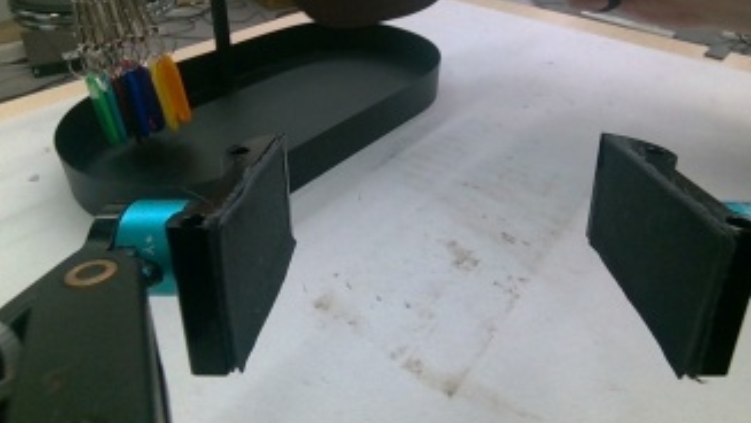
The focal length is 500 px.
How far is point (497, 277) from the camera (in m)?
0.249
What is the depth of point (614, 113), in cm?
40.4
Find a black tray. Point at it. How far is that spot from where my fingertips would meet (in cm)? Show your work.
Where the fingertips would meet: pixel (440, 196), depth: about 11.4 cm
Black tray: pixel (320, 86), depth: about 42.0 cm
Forward = object depth - fingertip depth = 42.0 - 11.4 = 30.6 cm
Right of the fingertips: about -7.5 cm
Down from the fingertips: about -7.2 cm
Distance = sqrt(forward^2 + right^2 + down^2) = sqrt(30.6^2 + (-7.5)^2 + (-7.2)^2) = 32.3 cm
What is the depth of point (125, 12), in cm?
28.0
